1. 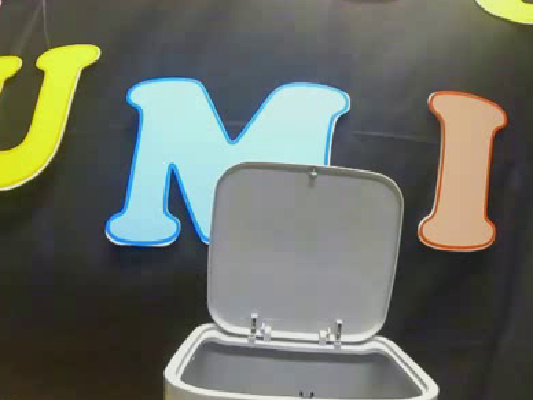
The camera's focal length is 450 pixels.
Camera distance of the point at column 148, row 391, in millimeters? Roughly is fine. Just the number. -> 640
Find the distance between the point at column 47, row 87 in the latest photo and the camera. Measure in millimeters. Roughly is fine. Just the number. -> 673
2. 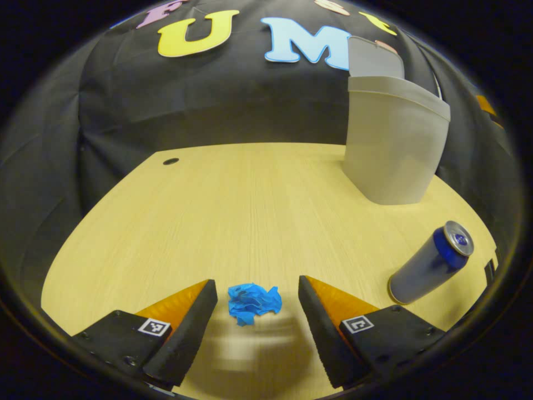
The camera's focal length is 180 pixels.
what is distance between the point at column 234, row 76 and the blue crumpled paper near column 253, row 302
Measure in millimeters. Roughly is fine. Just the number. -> 718
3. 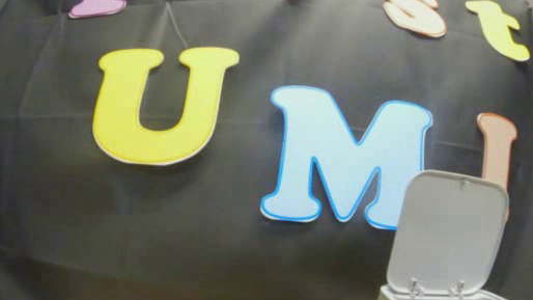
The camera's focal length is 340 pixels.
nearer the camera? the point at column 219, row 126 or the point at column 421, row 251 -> point at column 421, row 251
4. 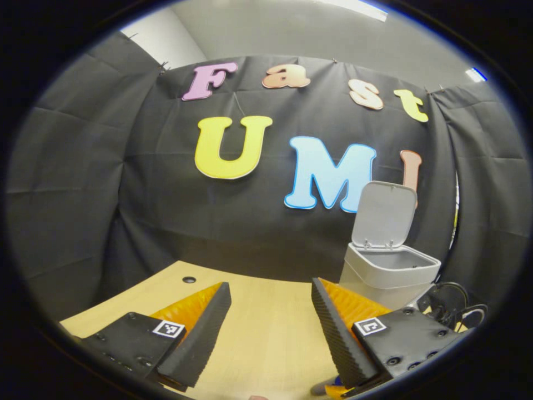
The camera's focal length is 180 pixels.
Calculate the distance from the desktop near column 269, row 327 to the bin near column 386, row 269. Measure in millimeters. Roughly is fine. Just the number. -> 370
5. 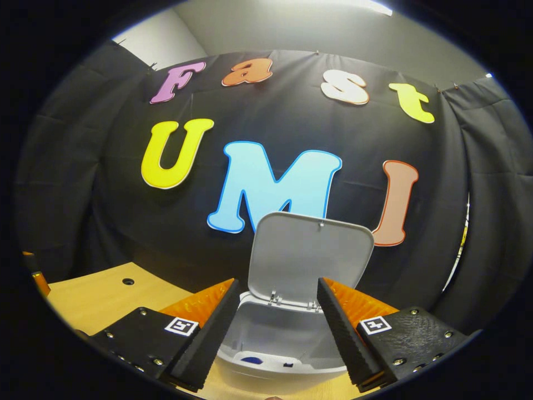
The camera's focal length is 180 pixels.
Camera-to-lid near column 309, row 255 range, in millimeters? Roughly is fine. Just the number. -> 240
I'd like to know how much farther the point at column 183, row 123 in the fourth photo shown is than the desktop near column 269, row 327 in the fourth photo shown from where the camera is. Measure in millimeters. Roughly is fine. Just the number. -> 376
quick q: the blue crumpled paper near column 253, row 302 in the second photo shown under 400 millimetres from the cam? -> yes
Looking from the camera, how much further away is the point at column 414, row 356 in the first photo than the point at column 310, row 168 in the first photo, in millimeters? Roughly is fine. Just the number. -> 248
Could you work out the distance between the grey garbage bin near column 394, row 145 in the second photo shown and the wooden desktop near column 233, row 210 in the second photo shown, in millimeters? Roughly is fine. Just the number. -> 324
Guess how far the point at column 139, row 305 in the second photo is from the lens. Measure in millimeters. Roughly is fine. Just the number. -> 135
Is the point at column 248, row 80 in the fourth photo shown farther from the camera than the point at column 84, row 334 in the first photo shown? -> yes
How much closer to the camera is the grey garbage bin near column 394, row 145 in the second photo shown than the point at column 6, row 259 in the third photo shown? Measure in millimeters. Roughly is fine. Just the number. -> 411
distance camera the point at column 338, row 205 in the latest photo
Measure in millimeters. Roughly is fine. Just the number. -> 435
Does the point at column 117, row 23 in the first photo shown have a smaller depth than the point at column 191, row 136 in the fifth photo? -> no
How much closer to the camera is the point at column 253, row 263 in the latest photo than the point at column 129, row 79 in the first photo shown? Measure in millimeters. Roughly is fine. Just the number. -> 410
